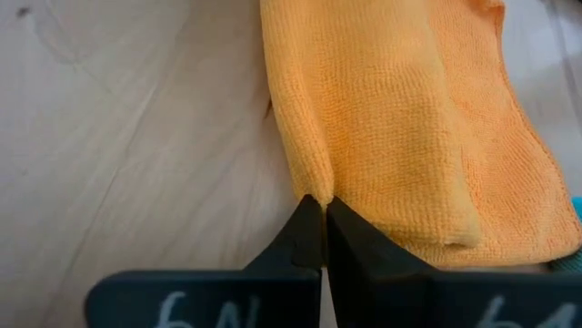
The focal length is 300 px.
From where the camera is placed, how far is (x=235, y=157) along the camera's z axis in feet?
0.34

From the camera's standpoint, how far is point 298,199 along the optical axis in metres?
0.11

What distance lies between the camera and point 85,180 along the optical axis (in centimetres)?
8.4

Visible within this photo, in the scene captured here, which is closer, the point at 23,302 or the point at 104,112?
the point at 23,302

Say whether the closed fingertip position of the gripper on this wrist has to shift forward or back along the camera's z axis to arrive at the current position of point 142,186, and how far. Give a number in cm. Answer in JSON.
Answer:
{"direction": "back", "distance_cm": 2.0}

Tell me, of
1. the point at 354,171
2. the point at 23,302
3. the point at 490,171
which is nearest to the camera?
the point at 23,302

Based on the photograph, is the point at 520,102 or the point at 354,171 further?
the point at 520,102

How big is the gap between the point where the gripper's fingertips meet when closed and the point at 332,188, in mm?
11

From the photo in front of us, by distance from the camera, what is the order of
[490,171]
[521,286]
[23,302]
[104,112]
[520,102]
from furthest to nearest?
[520,102], [490,171], [104,112], [23,302], [521,286]

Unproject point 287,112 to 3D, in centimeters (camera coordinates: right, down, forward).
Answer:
(-0.2, -2.1, 11.6)

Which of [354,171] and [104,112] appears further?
[354,171]

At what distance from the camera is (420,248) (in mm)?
115

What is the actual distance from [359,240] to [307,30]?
10.3 cm

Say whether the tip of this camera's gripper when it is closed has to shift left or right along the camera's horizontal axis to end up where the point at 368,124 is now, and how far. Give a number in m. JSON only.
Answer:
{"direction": "right", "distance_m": 0.021}

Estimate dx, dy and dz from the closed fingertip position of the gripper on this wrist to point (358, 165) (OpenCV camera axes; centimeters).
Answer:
(1.6, -1.8, 1.1)

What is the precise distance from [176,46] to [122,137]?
0.135ft

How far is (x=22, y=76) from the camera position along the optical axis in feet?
0.28

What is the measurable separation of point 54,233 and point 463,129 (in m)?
0.18

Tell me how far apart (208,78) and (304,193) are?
5.6 centimetres

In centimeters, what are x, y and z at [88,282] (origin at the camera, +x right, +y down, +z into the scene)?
(-5.4, 3.1, 7.7)

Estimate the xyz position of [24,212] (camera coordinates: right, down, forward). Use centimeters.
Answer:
(-7.0, 1.2, 7.6)

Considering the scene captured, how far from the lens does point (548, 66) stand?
23.8 centimetres

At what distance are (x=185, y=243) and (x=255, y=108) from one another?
55mm

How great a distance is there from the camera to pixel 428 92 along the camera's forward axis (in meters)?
0.13

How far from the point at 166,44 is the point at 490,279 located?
118 millimetres

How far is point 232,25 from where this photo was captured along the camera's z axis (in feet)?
0.41

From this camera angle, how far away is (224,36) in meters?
0.12
